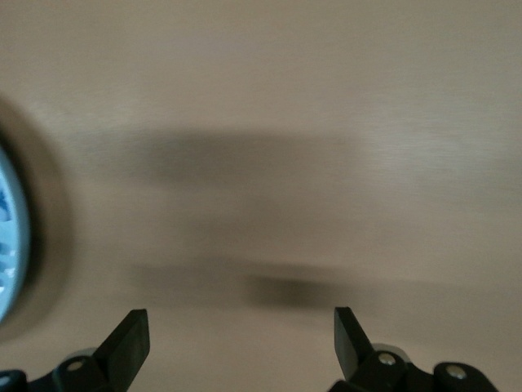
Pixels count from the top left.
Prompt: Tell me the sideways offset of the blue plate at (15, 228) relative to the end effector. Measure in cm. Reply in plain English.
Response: Centering the tool tip on the blue plate at (15, 228) calls for a sideways translation of 14.3 cm to the left.

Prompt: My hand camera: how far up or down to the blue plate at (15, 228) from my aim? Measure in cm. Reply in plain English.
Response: Relative to where the jaws point in the wrist view, the blue plate at (15, 228) is 3.7 cm up.

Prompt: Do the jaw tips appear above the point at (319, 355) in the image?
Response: Yes.

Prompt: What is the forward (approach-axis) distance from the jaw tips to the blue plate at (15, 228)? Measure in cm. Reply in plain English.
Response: The fingertips would draw level with the blue plate at (15, 228) after a forward move of 3.7 cm.

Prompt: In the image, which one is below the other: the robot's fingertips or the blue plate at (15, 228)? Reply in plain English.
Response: In the image, the robot's fingertips are below the blue plate at (15, 228).

